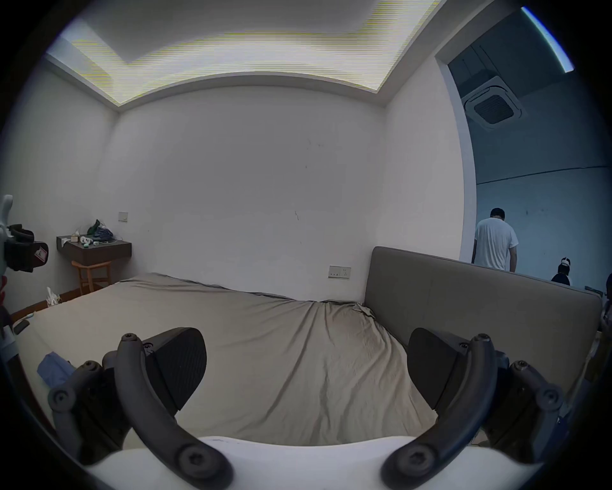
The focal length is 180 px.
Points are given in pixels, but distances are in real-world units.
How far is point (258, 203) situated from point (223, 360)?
109.0 centimetres

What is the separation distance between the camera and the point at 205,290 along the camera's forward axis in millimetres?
1228

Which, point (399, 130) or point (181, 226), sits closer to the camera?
point (399, 130)

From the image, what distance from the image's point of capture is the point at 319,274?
1.424 meters

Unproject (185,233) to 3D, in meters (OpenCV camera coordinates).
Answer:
(-1.011, -0.102, 1.311)

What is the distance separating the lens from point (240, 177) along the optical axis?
1.310m

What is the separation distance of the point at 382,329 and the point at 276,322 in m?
0.654

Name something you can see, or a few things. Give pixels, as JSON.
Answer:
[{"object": "person", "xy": [494, 241]}]

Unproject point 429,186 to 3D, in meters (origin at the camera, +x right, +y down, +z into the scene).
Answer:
(0.694, -0.332, 0.836)

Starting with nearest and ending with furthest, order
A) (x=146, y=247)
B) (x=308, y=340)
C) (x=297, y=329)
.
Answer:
1. (x=308, y=340)
2. (x=297, y=329)
3. (x=146, y=247)

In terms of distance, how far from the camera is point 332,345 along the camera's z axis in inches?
32.05

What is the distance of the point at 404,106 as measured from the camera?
1012mm

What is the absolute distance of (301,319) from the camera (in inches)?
42.27

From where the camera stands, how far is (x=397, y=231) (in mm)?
1151

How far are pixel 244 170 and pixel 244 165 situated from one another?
4.7 cm

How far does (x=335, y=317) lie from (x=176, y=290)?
1.172 meters

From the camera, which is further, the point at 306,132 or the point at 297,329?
the point at 306,132

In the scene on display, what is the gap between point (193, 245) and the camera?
1.325 meters
